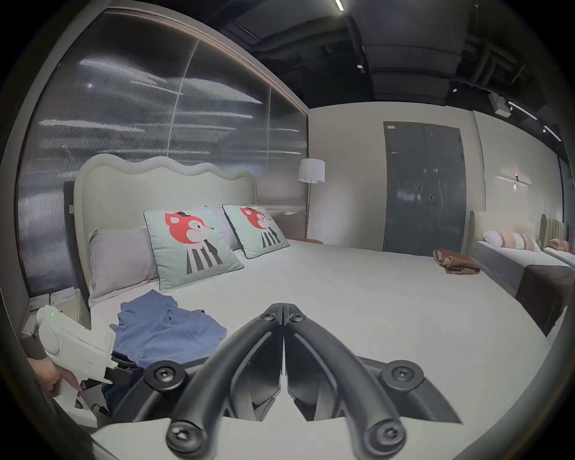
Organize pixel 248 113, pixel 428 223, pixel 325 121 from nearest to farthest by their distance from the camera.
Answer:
pixel 248 113 → pixel 428 223 → pixel 325 121

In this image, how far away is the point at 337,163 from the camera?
2.73m

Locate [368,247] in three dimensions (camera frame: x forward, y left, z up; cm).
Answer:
(264.0, -135.9, -27.0)

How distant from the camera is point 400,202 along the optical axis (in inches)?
90.86

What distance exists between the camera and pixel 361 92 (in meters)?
2.25

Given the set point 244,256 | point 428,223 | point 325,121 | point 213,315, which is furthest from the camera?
point 325,121

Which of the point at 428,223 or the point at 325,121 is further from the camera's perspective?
the point at 325,121

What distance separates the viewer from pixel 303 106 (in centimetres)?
258.8

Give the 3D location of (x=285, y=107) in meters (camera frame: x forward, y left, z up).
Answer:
(2.188, 0.034, 1.901)

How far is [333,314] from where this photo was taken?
0.46 meters

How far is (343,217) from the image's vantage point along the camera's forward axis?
278.4 cm

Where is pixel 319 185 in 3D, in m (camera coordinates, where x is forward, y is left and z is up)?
(2.922, -0.577, 0.807)

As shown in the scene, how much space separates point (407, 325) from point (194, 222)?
3.088ft

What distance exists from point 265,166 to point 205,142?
86.7cm

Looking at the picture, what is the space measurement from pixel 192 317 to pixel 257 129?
77.15 inches

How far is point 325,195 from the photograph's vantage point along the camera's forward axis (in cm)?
289.6

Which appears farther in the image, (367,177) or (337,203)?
(337,203)

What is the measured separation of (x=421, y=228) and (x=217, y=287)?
288.3 cm

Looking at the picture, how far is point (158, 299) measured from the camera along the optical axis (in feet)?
1.49

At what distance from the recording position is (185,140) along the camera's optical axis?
3.379ft

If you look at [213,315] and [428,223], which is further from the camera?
[428,223]

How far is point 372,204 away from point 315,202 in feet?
3.27

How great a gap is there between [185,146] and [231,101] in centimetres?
76.0
